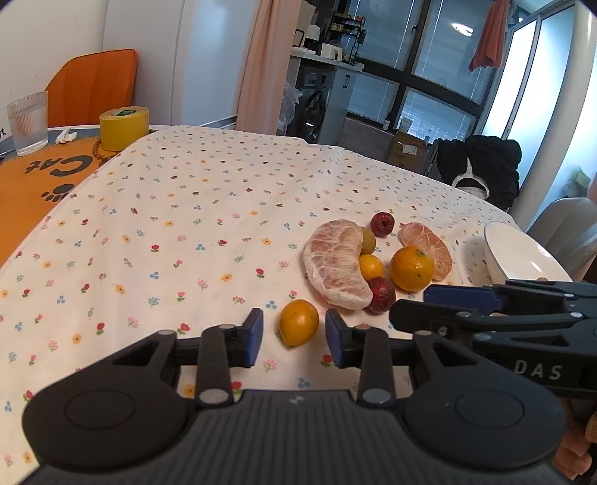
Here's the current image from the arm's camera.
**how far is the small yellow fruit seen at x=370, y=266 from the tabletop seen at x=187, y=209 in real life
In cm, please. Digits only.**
16.7

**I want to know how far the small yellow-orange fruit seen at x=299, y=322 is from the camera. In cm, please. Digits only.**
15.4

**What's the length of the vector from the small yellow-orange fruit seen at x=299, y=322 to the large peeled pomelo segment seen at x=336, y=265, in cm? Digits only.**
5.9

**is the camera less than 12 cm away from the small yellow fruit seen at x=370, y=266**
no

